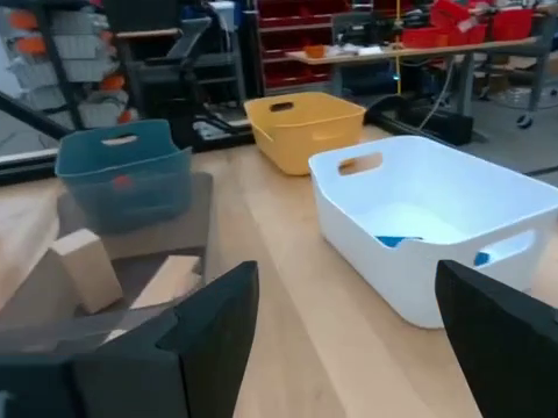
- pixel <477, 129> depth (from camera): 3.032m
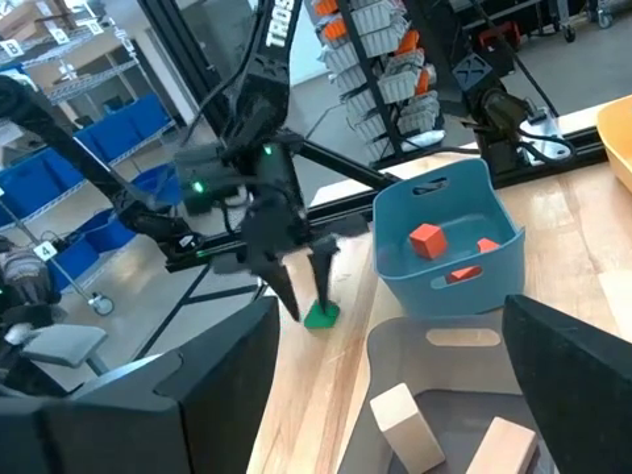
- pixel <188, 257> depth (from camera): 0.788m
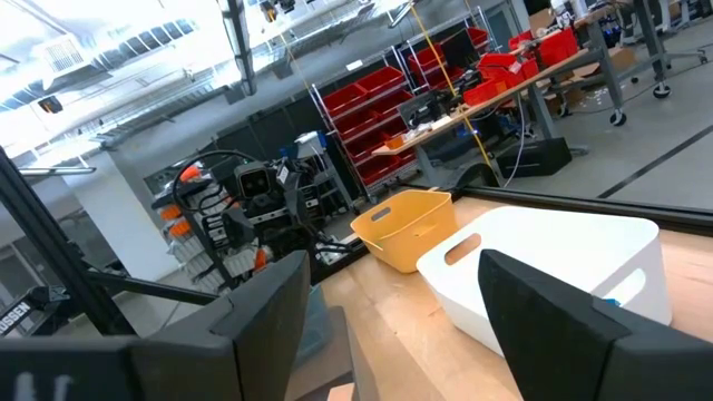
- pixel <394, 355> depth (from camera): 0.401m
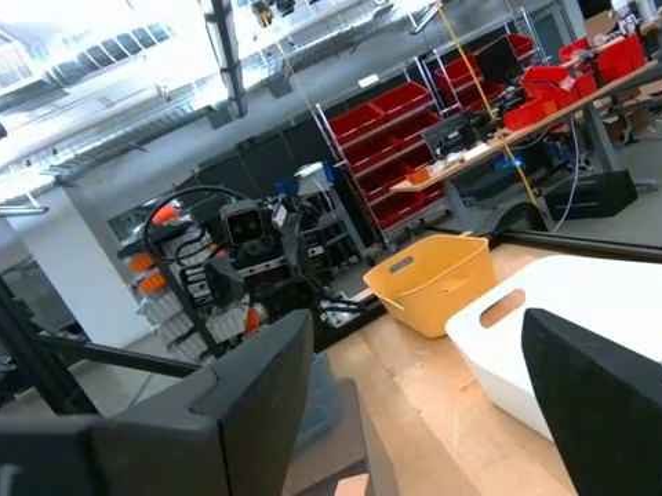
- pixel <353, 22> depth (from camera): 4.413m
